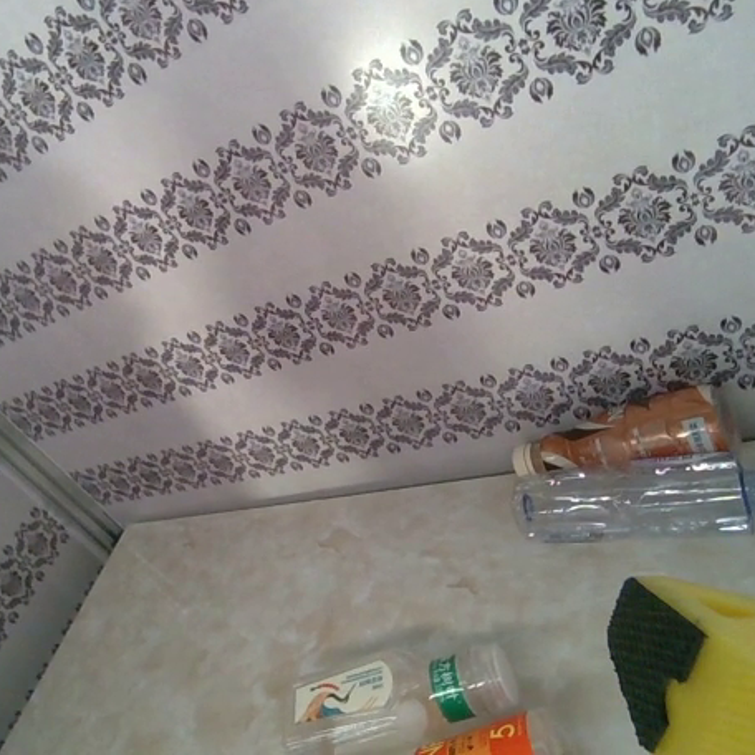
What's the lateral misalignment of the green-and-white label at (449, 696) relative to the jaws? Right 103 millimetres.
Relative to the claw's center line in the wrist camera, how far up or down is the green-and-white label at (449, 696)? Down 308 millimetres.
